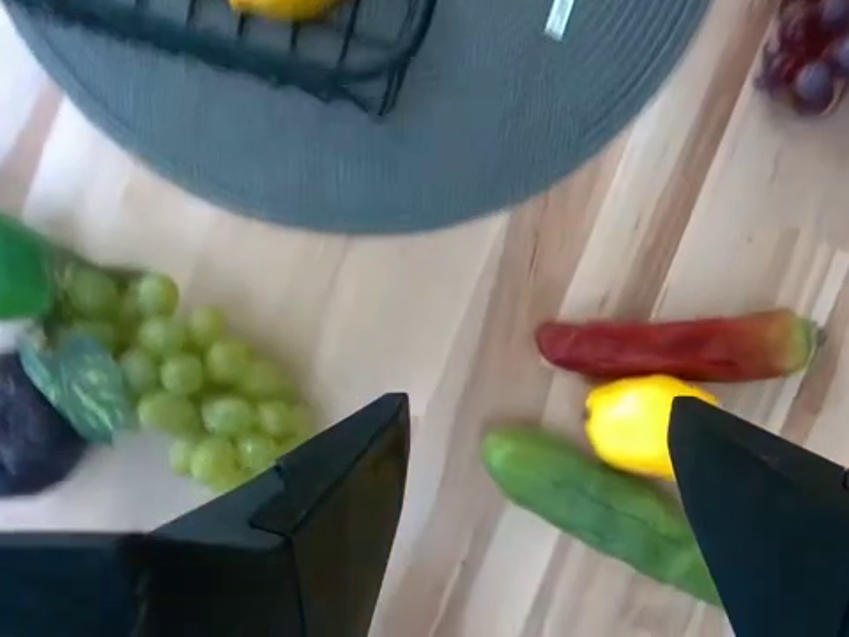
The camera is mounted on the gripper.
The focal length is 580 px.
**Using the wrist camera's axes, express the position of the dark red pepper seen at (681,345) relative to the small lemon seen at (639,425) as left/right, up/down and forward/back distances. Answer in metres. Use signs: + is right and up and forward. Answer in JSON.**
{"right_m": 0.022, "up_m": 0.035, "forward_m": 0.010}

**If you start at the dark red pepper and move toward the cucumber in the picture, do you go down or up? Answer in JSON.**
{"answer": "down"}

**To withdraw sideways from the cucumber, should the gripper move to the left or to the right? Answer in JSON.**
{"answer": "left"}

